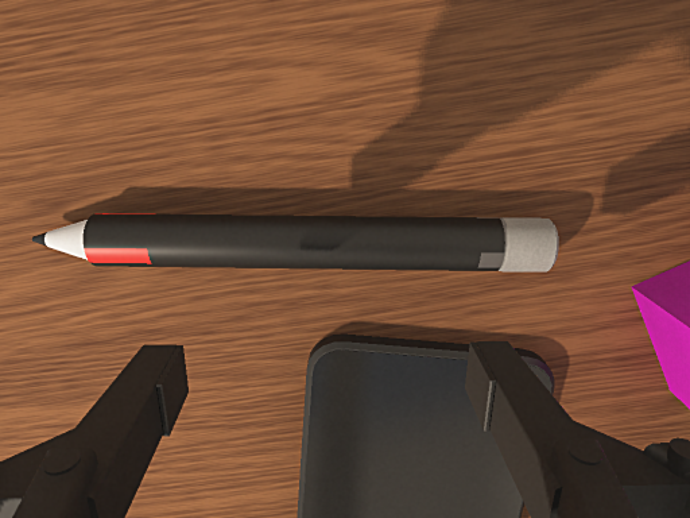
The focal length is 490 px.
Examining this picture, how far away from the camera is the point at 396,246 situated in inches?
5.12

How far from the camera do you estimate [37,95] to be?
5.26 inches

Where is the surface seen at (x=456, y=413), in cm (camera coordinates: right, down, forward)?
(3.5, 4.9, 15.5)

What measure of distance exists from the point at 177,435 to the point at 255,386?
35mm

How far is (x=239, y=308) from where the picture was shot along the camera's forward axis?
15.3cm

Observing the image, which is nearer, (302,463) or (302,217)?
(302,217)

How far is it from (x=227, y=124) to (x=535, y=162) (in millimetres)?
87

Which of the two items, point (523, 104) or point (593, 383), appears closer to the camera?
point (523, 104)

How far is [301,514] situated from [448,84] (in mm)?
147

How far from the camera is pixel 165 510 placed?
181 millimetres

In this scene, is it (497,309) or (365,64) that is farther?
(497,309)

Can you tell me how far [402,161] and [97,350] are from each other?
114mm

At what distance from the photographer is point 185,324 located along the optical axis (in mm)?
155

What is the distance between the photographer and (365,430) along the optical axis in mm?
157

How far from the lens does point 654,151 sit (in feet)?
0.444

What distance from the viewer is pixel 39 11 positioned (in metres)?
0.127

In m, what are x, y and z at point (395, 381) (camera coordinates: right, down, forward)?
(0.016, 0.038, 0.151)
